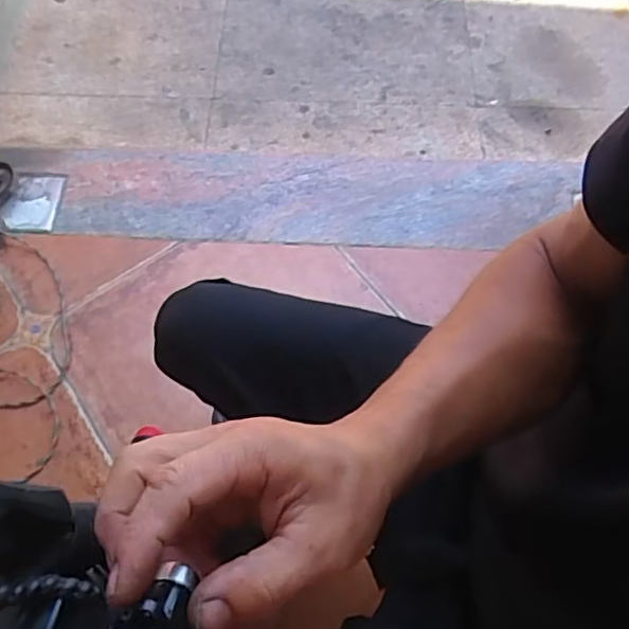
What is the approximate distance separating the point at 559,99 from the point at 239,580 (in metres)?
1.353

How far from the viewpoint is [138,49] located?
136.1cm

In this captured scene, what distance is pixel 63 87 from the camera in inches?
51.64

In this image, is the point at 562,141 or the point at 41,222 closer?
the point at 41,222

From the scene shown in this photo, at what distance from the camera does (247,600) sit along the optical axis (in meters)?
0.242

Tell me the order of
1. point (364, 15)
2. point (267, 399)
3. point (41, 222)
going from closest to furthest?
point (267, 399) < point (41, 222) < point (364, 15)

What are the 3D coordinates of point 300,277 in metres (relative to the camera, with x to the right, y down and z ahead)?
(-0.026, -0.063, 1.056)

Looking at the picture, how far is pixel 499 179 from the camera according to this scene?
3.781 ft

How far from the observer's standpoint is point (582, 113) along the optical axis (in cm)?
132.0

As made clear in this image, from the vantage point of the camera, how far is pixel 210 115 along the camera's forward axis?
51.25 inches

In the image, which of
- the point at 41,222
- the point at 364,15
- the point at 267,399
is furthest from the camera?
the point at 364,15

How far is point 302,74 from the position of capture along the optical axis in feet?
4.423

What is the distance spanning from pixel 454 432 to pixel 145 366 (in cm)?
71.2

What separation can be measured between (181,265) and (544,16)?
1052mm

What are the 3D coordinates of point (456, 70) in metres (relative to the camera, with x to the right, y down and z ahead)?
(0.312, -0.540, 1.372)

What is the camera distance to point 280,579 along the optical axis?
24.6cm

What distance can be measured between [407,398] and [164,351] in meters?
0.309

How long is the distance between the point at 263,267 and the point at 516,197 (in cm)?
47.2

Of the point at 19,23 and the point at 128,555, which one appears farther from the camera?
the point at 19,23

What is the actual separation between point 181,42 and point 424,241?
741 mm

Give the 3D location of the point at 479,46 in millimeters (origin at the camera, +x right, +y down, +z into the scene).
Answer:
(367, -604, 1393)

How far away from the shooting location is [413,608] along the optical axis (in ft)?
1.533

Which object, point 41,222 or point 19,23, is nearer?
point 41,222
